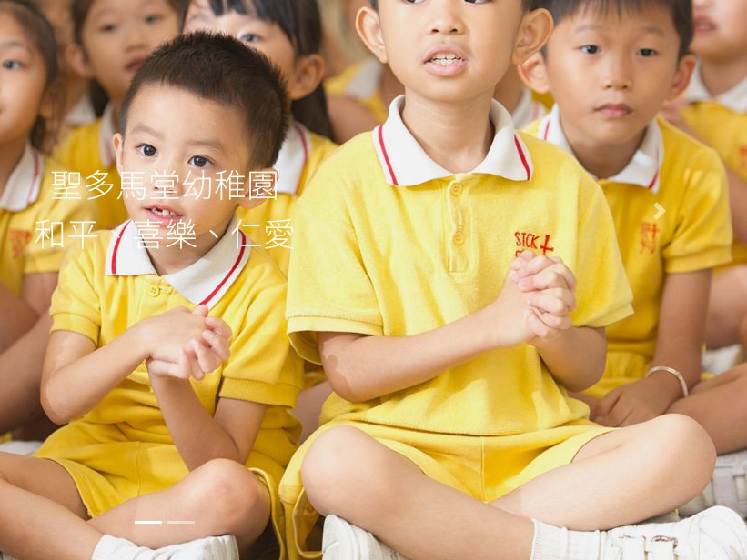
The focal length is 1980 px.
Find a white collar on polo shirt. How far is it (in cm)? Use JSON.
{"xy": [426, 169], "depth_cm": 180.1}
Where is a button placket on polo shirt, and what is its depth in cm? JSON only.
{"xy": [456, 223], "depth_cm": 179.5}
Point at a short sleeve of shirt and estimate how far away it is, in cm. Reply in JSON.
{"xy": [328, 261], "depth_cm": 180.5}
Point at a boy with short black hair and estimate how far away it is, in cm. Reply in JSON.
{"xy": [635, 152], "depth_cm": 205.3}
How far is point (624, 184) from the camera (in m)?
2.045
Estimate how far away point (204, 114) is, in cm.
183.7
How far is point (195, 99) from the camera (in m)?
1.841
